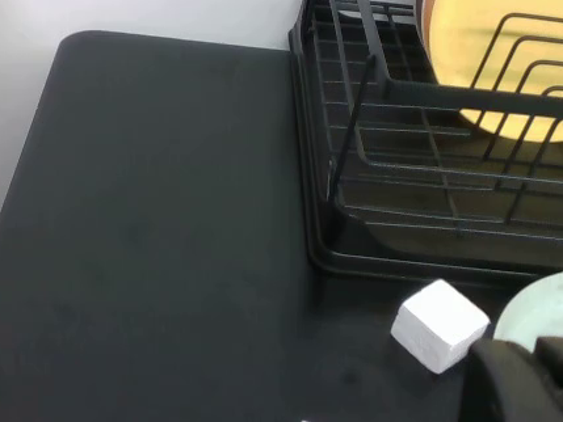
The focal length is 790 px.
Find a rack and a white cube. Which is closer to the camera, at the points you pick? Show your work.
Rack: at (419, 193), depth ≈ 53.3 cm
White cube: at (438, 323), depth ≈ 43.2 cm
Compare the depths: 43.2 < 53.3
Closer to the camera: white cube
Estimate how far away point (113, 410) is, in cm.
39.5
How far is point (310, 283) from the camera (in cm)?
48.0
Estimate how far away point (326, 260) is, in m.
0.485
